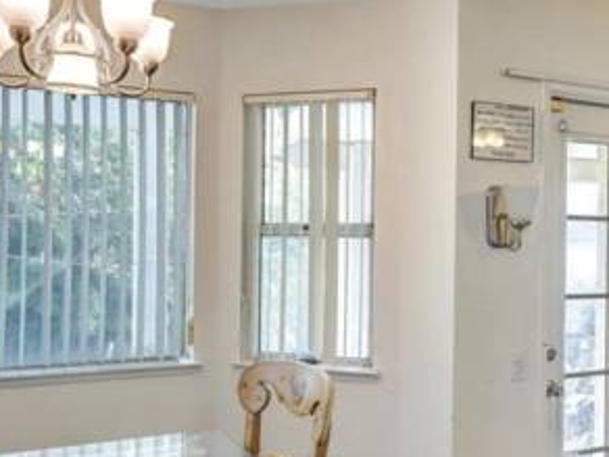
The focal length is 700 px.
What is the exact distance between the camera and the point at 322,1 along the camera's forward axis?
9.74 ft

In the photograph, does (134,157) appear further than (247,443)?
Yes

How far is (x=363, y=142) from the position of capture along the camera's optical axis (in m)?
2.97

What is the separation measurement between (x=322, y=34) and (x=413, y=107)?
537 mm

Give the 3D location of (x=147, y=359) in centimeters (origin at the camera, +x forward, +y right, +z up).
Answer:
(303, -67, -57)

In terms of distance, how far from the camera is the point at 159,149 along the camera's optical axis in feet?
10.0

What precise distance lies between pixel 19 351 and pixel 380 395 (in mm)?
1460

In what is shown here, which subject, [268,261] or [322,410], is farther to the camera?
[268,261]

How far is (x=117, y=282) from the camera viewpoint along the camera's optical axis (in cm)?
300

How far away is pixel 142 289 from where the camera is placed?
9.98 ft

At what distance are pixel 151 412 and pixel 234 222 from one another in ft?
2.90

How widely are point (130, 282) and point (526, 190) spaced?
1671 millimetres

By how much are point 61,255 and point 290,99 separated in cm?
115

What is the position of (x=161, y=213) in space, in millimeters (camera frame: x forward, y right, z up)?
(3065, -607, 59)

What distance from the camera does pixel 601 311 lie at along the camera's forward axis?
115 inches

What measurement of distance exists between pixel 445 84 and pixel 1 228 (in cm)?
180

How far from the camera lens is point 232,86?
312 cm

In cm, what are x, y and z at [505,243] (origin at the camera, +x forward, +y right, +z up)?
(256, 76, -6)

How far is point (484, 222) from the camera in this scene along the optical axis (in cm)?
257

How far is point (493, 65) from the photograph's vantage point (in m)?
2.59

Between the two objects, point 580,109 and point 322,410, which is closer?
point 322,410
